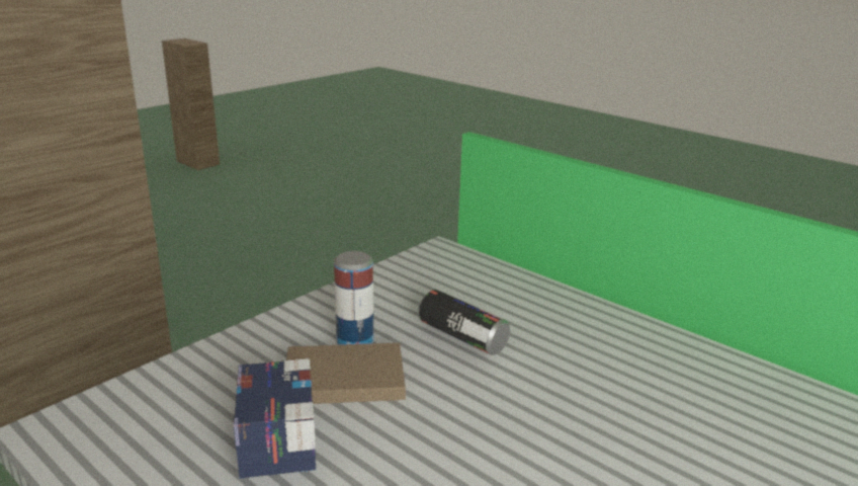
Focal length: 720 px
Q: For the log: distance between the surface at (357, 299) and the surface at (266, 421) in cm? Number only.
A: 25.4
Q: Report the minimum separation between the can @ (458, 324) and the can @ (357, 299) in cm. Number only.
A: 7.3
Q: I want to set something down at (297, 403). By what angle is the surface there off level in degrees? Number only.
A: 0
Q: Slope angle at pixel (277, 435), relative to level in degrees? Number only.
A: 90
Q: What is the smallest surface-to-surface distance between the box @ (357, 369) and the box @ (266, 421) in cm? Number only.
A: 0.7
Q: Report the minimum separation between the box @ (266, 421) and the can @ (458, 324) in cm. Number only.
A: 23.1
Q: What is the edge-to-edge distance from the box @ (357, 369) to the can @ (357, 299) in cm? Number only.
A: 0.7
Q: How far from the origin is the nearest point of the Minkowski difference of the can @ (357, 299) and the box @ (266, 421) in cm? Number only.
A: 12.9
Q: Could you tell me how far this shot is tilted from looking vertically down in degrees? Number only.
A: 66
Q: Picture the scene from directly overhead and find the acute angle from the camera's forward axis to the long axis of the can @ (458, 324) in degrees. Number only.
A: 49
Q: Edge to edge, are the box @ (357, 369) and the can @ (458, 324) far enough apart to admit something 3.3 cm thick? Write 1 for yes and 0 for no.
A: 1
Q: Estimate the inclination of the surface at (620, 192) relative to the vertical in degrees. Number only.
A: 0
